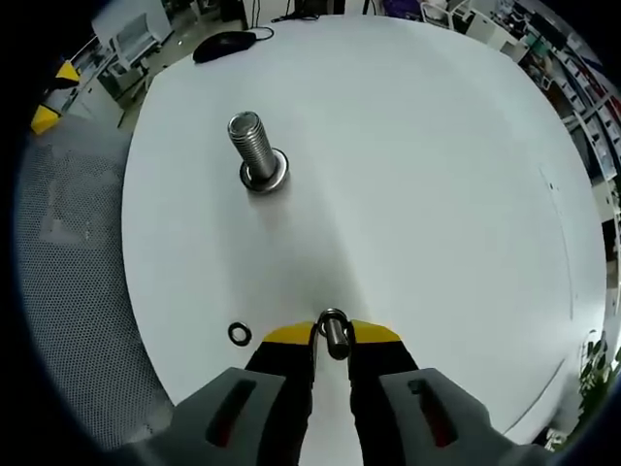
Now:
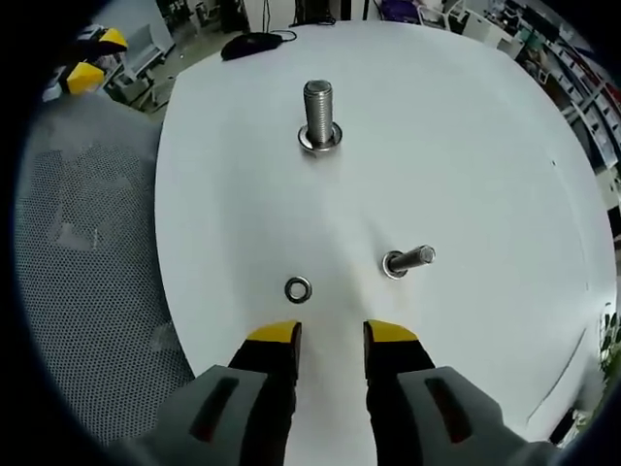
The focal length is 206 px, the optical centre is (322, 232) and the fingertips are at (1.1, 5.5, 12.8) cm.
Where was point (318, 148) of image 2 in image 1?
[260, 186]
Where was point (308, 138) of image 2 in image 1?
[249, 174]
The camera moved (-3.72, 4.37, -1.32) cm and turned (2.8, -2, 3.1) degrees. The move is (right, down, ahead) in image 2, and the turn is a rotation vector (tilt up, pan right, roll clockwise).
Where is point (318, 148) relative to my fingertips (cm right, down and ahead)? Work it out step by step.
In image 1: (260, 186)
Lens distortion: small
With the camera's turn undone = (260, 186) rotated by (-2.8, 2, -3.1) degrees = (266, 200)
Disparity in x = 266 - 318 = -52 px
Pixels from centre = 266 - 322 = -56 px
Depth = (focal length × move right - pixels from centre × move ahead) / disparity = (206 × (-3.72) - (-56) × (-1.32)) / (-52) = (-766.32 - 73.92) / (-52) = -840.24 / (-52) = 16.2 cm
Right of the camera ≈ -0.3 cm
Down from the camera ≈ -7.1 cm
From the fingertips = (right, down, depth) - fingertips = (-0.3, -7.1, 16.2) - (1.1, 5.5, 12.8) = (-1.4, -12.6, 3.4) cm
Between the fingers? no
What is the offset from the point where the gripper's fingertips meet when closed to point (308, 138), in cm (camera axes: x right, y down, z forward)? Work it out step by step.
In image 1: (249, 174)
Lens distortion: small
With the camera's turn undone = (249, 174) rotated by (-2.8, 2, -3.1) degrees = (255, 189)
Disparity in x = 255 - 308 = -53 px
Pixels from centre = 255 - 322 = -67 px
Depth = (focal length × move right - pixels from centre × move ahead) / disparity = (206 × (-3.72) - (-67) × (-1.32)) / (-53) = (-766.32 - 88.44) / (-53) = -854.76 / (-53) = 16.1 cm
Right of the camera ≈ -1.2 cm
Down from the camera ≈ -8.0 cm
From the fingertips = (right, down, depth) - fingertips = (-1.2, -8.0, 16.1) - (1.1, 5.5, 12.8) = (-2.3, -13.5, 3.3) cm
Between the fingers? no
